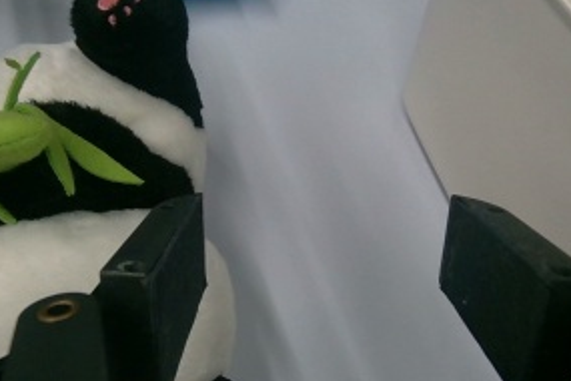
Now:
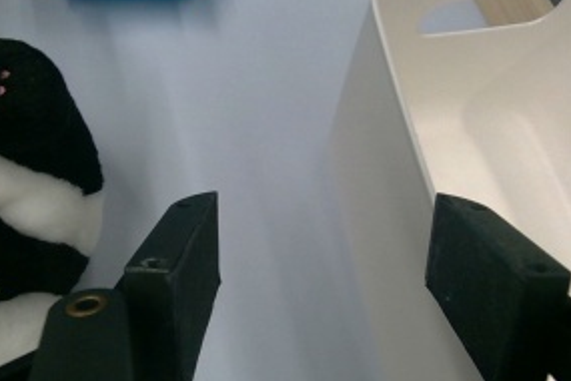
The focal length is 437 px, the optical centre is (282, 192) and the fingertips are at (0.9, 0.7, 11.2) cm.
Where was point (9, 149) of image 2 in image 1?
[134, 69]
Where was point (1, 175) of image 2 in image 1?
[126, 96]
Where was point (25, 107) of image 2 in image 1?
[158, 11]
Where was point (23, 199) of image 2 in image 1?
[147, 117]
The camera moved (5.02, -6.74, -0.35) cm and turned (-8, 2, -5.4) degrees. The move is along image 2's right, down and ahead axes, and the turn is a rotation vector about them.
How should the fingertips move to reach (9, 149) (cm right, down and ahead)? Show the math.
Same point in image 1: (134, 69)
Lens distortion: small
Without the rotation = (134, 69) rotated by (8, -2, 5.4) degrees = (124, -17)
Shift in y = -17 - 149 = -166 px
Pixels from centre = -17 - 192 = -209 px
Depth = (focal length * move down - pixels from centre * move ahead) / shift = (437 * (-6.74) - (-209) * (-0.35)) / (-166) = (-2945.38 - 73.15) / (-166) = -3018.53 / (-166) = 18.2 cm
Right of the camera = (x - centre x) * depth / focal length = (9 - 282) * 18.2 / 437 = -11.4 cm
Down from the camera = (y - centre y) * depth / focal length = (149 - 192) * 18.2 / 437 = -1.8 cm
From the fingertips = (right, down, depth) - fingertips = (-11.4, -1.8, 18.2) - (0.9, 0.7, 11.2) = (-12.3, -2.5, 7.0) cm
Between the fingers? no
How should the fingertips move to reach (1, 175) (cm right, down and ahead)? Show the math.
Same point in image 1: (126, 96)
Lens distortion: small
Without the rotation = (126, 96) rotated by (8, -2, 5.4) degrees = (114, 12)
Shift in y = 12 - 175 = -163 px
Pixels from centre = 12 - 192 = -180 px
Depth = (focal length * move down - pixels from centre * move ahead) / shift = (437 * (-6.74) - (-180) * (-0.35)) / (-163) = (-2945.38 - 63) / (-163) = -3008.38 / (-163) = 18.5 cm
Right of the camera = (x - centre x) * depth / focal length = (1 - 282) * 18.5 / 437 = -11.9 cm
Down from the camera = (y - centre y) * depth / focal length = (175 - 192) * 18.5 / 437 = -0.7 cm
From the fingertips = (right, down, depth) - fingertips = (-11.9, -0.7, 18.5) - (0.9, 0.7, 11.2) = (-12.8, -1.4, 7.3) cm
Between the fingers? no
